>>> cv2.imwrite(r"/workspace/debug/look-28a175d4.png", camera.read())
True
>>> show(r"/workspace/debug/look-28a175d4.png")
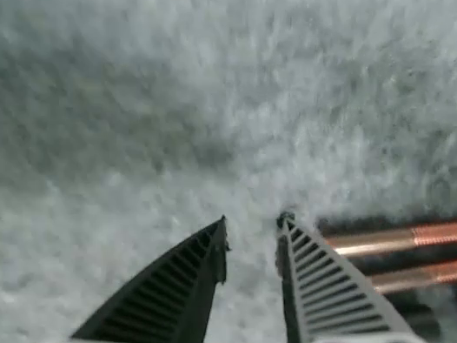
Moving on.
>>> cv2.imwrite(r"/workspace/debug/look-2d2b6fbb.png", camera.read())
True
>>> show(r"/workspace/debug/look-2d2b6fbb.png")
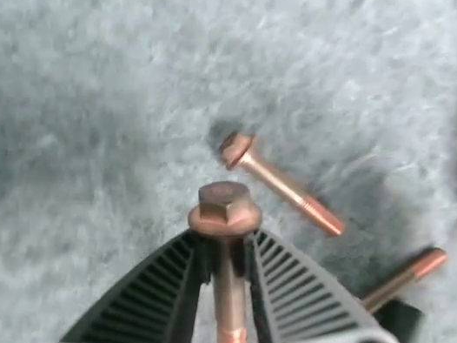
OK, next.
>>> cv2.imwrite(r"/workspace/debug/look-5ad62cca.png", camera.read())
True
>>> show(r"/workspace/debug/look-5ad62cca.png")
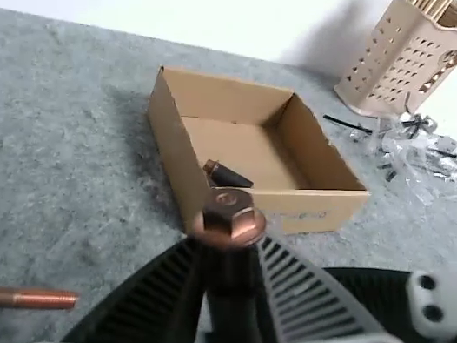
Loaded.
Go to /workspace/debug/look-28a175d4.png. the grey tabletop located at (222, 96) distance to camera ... 15.4 cm
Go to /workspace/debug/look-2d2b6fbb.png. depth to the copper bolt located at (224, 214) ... 11.2 cm
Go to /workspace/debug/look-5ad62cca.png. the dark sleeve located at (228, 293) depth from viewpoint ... 11.2 cm
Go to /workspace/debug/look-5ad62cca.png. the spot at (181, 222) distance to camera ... 28.2 cm
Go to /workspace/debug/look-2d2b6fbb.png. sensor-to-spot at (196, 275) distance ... 11.3 cm
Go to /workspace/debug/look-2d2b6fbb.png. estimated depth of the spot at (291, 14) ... 20.2 cm
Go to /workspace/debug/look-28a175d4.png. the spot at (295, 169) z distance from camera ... 15.4 cm
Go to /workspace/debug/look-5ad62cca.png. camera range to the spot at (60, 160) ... 27.6 cm
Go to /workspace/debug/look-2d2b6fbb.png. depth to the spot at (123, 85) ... 17.0 cm
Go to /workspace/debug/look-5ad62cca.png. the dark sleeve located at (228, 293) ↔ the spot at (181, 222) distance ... 17.3 cm
